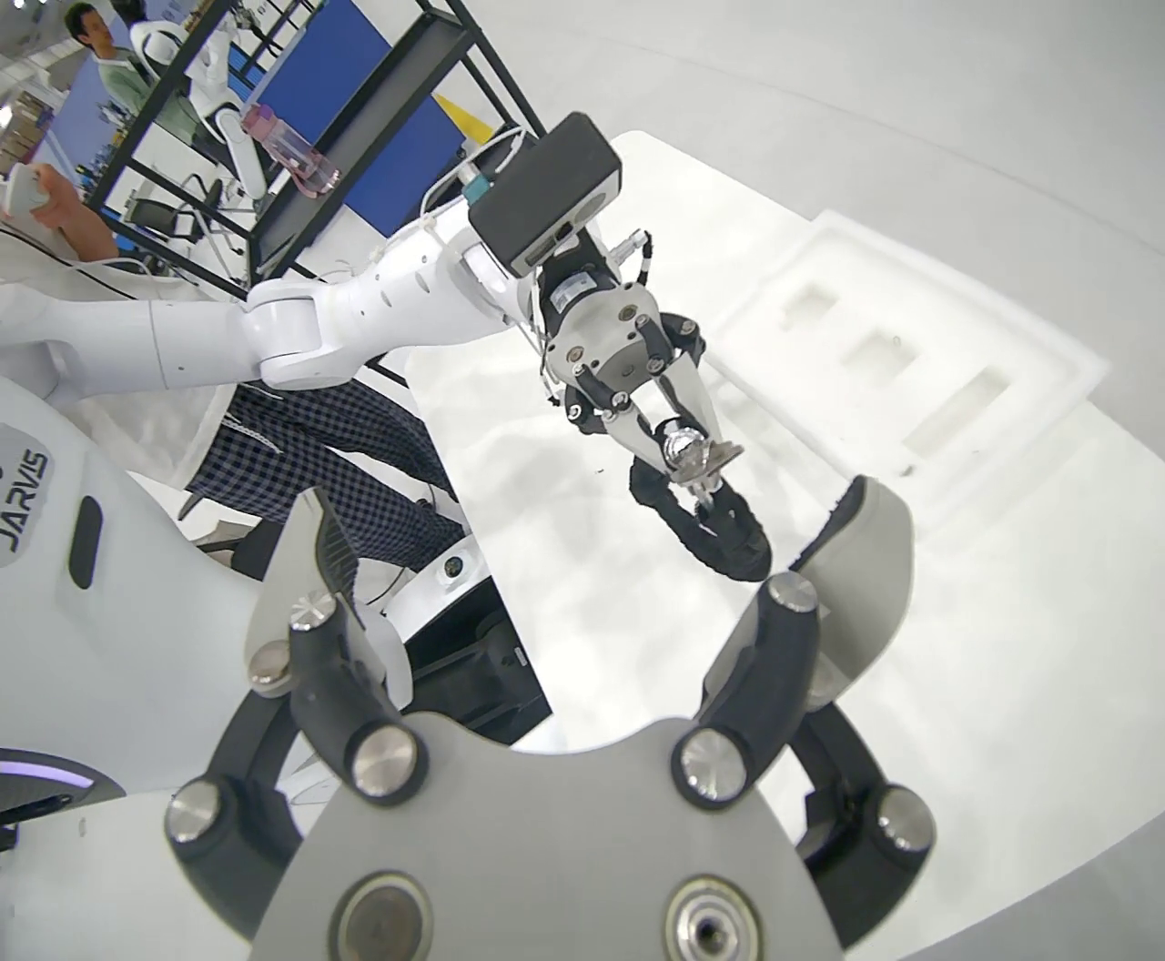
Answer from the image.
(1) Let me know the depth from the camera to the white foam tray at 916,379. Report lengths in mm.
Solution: 386 mm
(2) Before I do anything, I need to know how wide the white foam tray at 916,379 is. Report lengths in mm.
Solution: 294 mm
